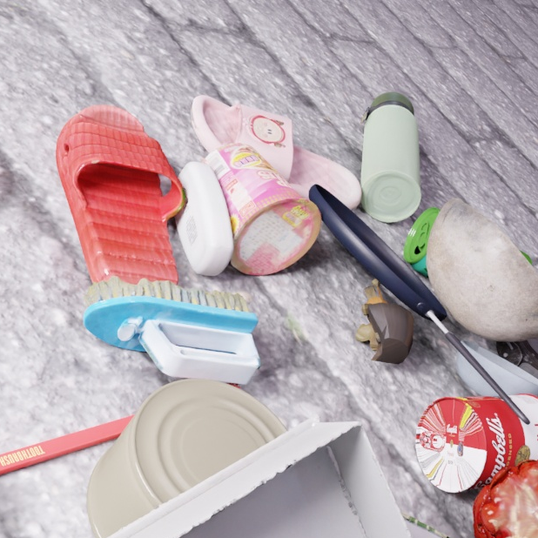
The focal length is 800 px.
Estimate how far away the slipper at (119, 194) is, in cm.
71.3
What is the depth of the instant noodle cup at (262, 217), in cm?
78.9
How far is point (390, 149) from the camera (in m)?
1.02
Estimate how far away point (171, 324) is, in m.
0.61
